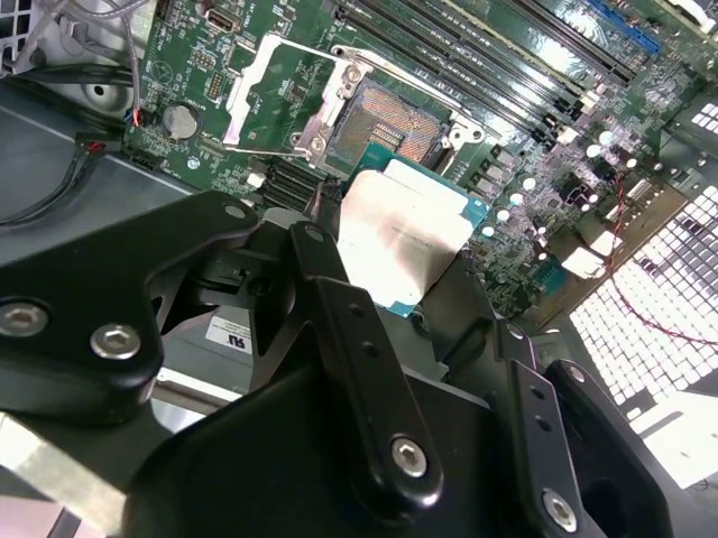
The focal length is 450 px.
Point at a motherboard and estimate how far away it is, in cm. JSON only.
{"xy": [532, 103], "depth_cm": 25.5}
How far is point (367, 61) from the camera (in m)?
0.241
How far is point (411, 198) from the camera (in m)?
0.139
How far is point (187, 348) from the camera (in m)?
0.200
